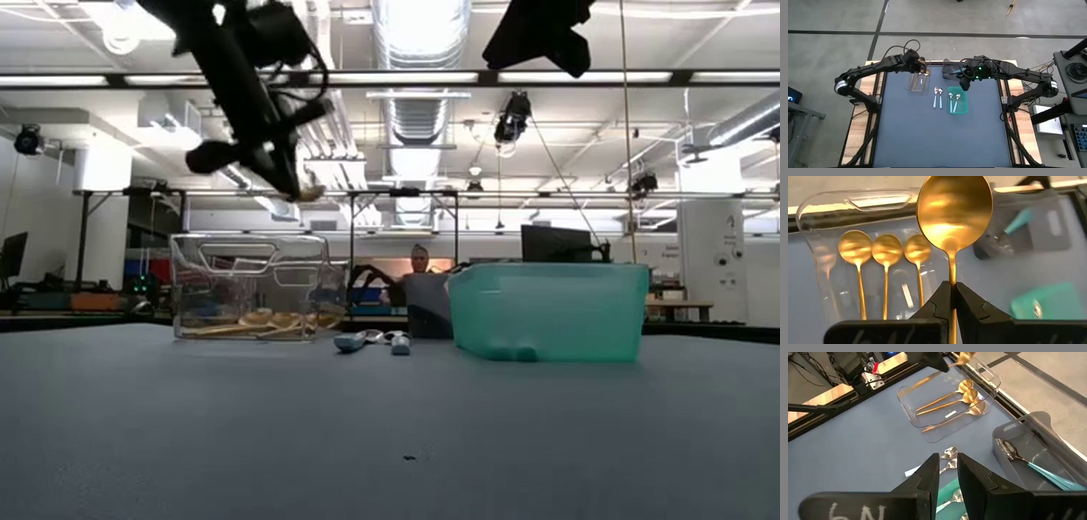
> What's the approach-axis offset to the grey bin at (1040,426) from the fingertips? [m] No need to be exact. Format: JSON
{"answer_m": 0.25}
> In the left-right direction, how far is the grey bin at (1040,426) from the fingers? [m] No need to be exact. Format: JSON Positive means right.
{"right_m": 0.24}
